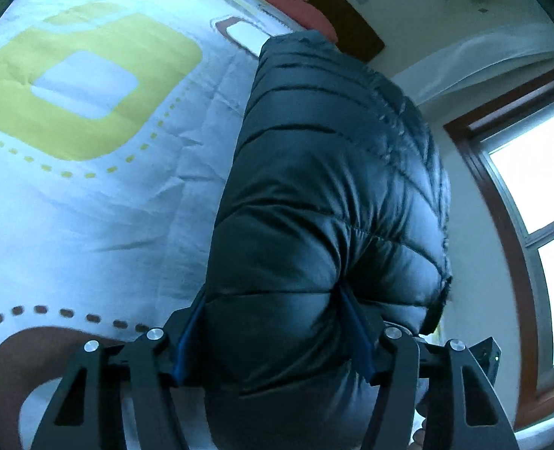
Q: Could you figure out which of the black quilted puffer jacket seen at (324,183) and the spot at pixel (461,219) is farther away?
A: spot at pixel (461,219)
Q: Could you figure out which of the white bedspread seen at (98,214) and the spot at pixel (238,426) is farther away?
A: white bedspread seen at (98,214)
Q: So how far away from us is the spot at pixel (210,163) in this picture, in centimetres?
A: 15
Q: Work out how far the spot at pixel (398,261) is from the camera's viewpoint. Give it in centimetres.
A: 10
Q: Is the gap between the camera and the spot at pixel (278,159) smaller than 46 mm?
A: Nope
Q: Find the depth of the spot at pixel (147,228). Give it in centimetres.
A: 10
